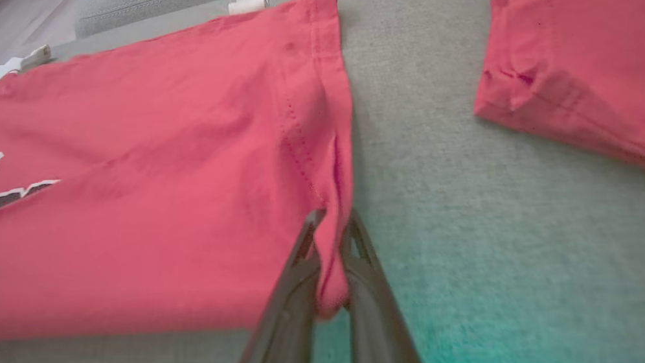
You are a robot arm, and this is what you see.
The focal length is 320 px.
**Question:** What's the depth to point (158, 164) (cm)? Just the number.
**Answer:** 15.1

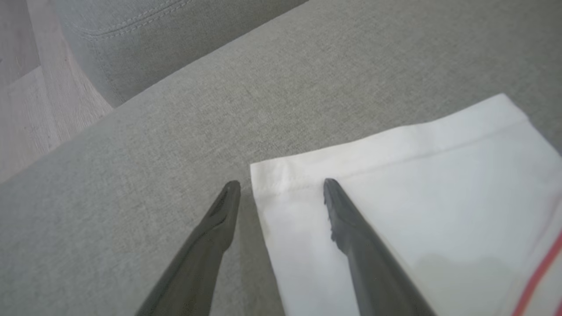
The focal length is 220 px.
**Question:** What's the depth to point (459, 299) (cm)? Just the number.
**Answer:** 8.3

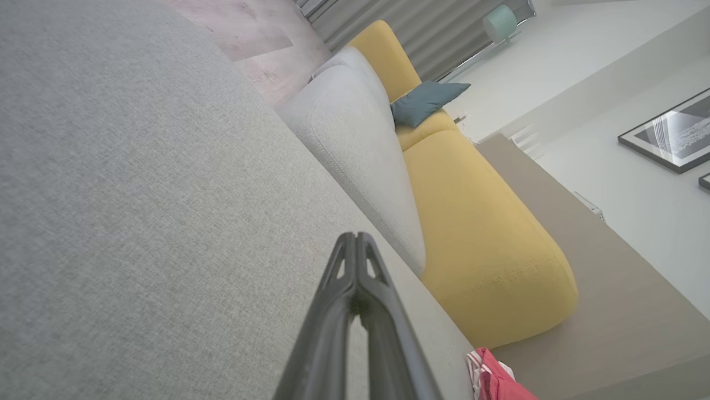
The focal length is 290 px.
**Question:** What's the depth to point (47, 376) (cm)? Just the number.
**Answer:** 10.4

